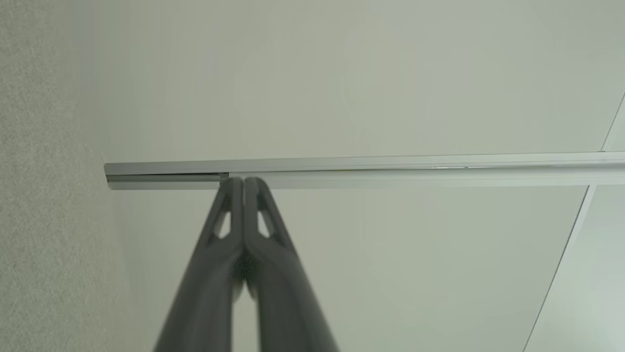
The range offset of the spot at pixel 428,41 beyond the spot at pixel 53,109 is 41.1 centimeters.
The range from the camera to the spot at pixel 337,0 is 62.8 centimeters.
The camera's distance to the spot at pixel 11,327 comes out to 21.3 centimeters.
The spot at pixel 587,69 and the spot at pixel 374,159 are 41.5 centimeters apart.
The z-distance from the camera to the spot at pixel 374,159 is 77.6 centimeters.
